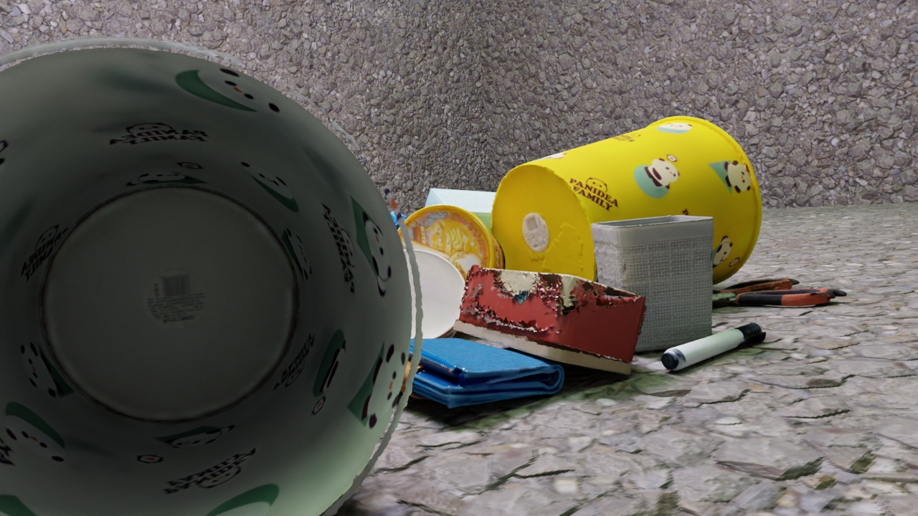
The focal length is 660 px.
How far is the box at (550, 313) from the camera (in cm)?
56.6
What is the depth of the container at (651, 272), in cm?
60.8
